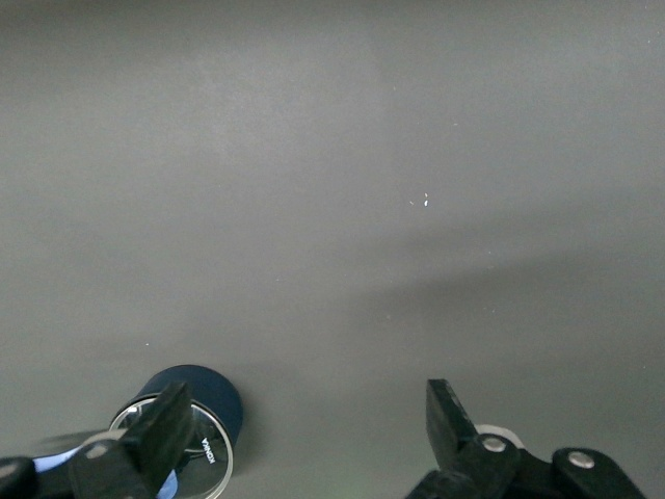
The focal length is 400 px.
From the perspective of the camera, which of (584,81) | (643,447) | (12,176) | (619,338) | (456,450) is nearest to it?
(456,450)

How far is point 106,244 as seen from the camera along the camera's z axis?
0.555m

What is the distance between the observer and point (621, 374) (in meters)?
0.585

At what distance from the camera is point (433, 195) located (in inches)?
20.83

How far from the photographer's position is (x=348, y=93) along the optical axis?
0.500 m

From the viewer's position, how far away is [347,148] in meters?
0.516

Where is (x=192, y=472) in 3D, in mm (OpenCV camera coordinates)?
(-198, 302, 552)

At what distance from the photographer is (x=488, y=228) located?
537 mm

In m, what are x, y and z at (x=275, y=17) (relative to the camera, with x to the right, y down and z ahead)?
(-0.072, -0.284, 0.480)

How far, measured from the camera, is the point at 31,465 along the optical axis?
0.099m

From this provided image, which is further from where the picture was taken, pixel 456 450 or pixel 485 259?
pixel 485 259

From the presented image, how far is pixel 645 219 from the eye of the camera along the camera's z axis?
529mm

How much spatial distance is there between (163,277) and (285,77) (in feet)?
1.037

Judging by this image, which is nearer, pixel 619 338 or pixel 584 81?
pixel 584 81

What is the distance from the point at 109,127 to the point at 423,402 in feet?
1.906

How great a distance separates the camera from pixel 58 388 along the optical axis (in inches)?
24.08

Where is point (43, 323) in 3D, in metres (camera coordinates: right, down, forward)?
(-0.430, 0.103, 0.586)

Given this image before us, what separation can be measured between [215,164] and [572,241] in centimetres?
48.6

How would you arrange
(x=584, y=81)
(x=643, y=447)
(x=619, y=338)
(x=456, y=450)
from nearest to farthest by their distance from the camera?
1. (x=456, y=450)
2. (x=584, y=81)
3. (x=619, y=338)
4. (x=643, y=447)

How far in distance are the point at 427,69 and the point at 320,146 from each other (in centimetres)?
16.1

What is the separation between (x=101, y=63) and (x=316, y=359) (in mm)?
481

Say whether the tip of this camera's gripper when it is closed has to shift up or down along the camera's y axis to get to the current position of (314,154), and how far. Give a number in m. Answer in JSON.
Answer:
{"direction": "up", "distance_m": 0.190}

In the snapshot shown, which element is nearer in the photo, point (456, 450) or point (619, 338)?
point (456, 450)

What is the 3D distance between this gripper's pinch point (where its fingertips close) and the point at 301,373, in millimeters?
450

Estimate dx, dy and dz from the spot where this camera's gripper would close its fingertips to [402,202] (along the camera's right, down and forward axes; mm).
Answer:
(98, -130, 368)

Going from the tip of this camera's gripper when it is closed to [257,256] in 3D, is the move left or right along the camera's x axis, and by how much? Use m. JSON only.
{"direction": "left", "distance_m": 0.098}

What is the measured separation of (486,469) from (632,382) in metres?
0.649
